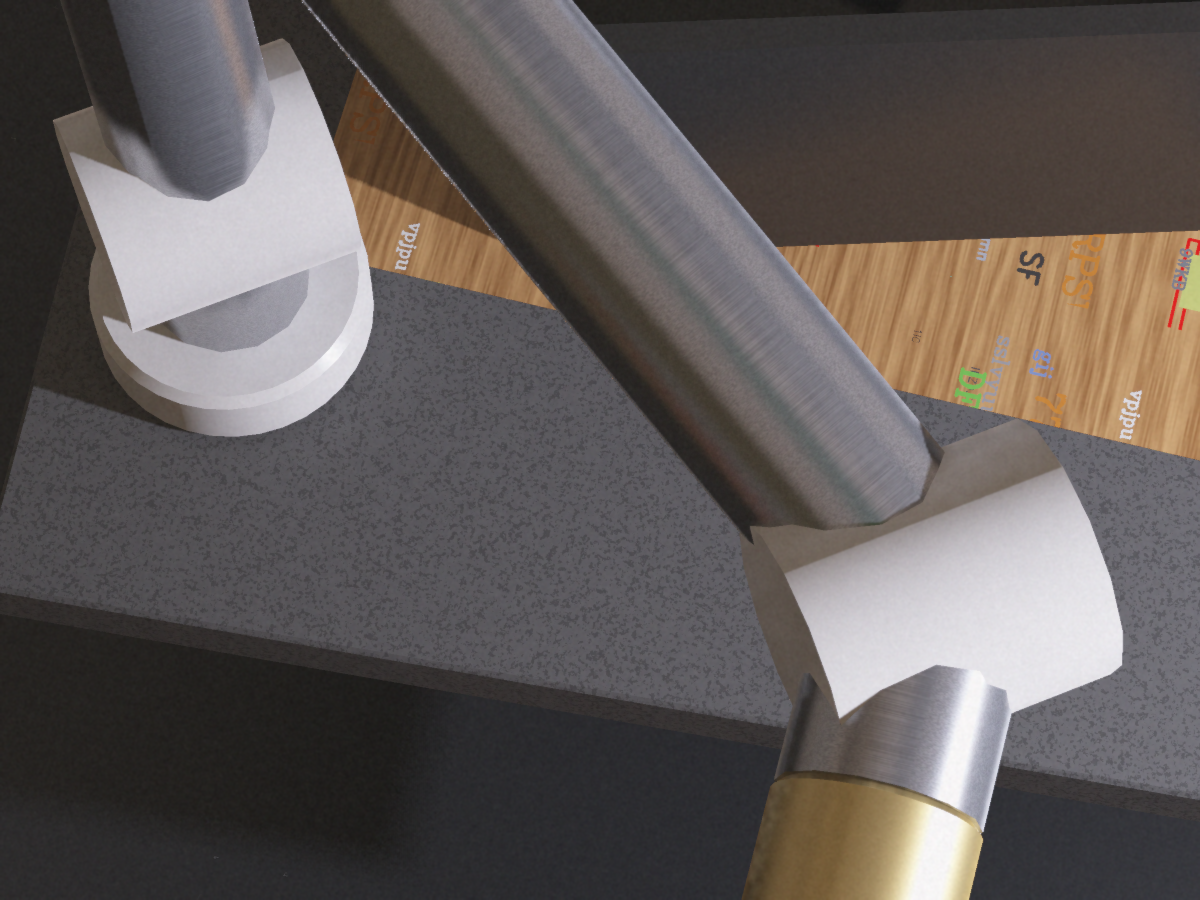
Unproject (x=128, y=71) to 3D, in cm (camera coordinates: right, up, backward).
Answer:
(-17.2, 13.8, -146.8)

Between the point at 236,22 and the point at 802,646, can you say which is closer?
the point at 802,646

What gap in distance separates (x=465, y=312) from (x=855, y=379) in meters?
0.431

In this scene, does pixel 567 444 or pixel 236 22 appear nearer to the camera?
pixel 236 22

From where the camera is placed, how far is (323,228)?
1.546 metres

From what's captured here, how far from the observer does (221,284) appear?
1.548 m

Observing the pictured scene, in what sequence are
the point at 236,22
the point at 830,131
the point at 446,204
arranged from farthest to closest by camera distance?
the point at 446,204 > the point at 830,131 > the point at 236,22

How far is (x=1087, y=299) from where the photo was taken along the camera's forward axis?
5.488 feet

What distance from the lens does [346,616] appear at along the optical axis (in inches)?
63.82

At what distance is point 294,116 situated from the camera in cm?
153.1

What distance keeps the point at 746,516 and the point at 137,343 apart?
433 millimetres

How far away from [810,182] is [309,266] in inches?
8.30

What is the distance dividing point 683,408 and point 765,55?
11.96 inches

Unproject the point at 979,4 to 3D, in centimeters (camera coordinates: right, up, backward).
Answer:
(16.3, 19.1, -172.6)

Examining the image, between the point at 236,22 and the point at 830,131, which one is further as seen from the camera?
the point at 830,131

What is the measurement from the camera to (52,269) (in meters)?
2.359

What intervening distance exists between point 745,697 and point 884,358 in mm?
160

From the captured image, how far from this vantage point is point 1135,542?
1629 mm

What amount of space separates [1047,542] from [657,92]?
0.369 metres

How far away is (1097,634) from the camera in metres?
1.260

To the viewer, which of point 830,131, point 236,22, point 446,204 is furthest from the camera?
point 446,204

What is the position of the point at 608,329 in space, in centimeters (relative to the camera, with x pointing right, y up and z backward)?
(0.3, 3.8, -126.7)

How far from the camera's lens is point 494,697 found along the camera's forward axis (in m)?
1.633
